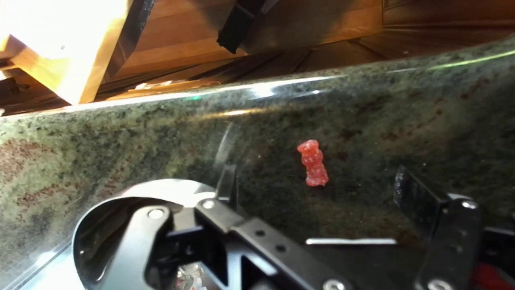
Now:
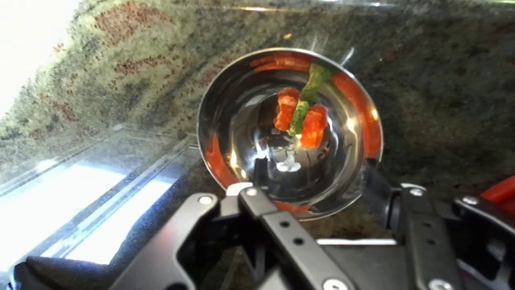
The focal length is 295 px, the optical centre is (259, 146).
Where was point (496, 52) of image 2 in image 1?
[370, 132]
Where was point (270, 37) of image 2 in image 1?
[147, 152]
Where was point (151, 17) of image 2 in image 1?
[33, 151]
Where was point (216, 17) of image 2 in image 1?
[91, 141]
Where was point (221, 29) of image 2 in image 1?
[99, 151]
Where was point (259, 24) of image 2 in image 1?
[133, 141]
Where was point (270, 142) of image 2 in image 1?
hidden
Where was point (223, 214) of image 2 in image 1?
on the gripper
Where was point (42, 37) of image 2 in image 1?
out of view
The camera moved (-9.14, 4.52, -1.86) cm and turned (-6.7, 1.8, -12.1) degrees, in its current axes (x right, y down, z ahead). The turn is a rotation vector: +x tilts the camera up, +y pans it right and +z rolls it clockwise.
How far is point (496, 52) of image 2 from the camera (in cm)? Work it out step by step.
Match in image 1: (370, 132)
Lens distortion: small
Corrected for the turn = (370, 132) rotated by (6.7, -1.8, 12.1) degrees = (364, 120)
Disparity in x = 364 − 496 = -132 px
Pixels from centre = 364 − 259 = 105 px
Depth = (focal length × move right − pixels from centre × move ahead) ÷ disparity = (295 × (-9.14) − 105 × (-1.86)) ÷ (-132) = (-2696.3 − (-195.3)) ÷ (-132) = -2501 ÷ (-132) = 18.9 cm
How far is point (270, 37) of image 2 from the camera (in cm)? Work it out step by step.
Match in image 1: (147, 152)
Lens distortion: small
Corrected for the turn = (147, 152) rotated by (6.7, -1.8, 12.1) degrees = (140, 92)
Disparity in x = 140 − 270 = -130 px
Pixels from centre = 140 − 259 = -119 px
Depth = (focal length × move right − pixels from centre × move ahead) ÷ disparity = (295 × (-9.14) − (-119) × (-1.86)) ÷ (-130) = (-2696.3 − 221.34) ÷ (-130) = -2917.64 ÷ (-130) = 22.4 cm
